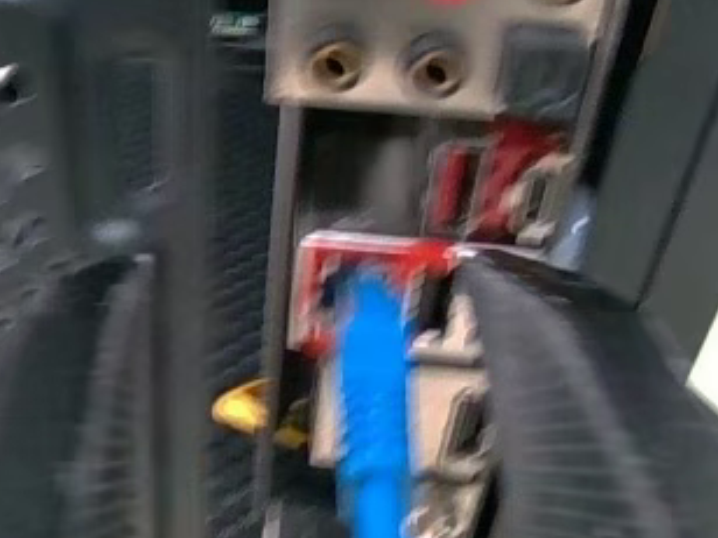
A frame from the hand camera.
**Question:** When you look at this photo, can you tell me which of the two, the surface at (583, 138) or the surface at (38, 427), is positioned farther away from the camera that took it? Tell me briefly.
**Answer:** The surface at (583, 138) is the farther one.

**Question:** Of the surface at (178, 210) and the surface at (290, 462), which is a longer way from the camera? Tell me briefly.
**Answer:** The surface at (290, 462) is further away.

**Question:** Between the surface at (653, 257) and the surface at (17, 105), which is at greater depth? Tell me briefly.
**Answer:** The surface at (653, 257) sits farther back.

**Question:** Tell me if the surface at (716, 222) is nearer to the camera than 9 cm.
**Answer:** nope

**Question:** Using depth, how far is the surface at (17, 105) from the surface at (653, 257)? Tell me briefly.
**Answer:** Around 8.4 cm, point to point.

